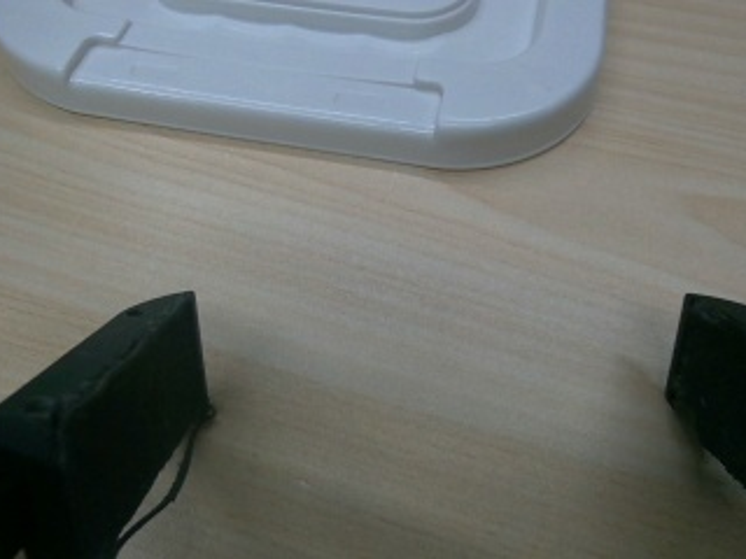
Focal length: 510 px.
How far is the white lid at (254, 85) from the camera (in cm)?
13.3
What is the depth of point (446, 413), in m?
0.10
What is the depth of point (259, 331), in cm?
10.6
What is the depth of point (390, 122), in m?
0.12
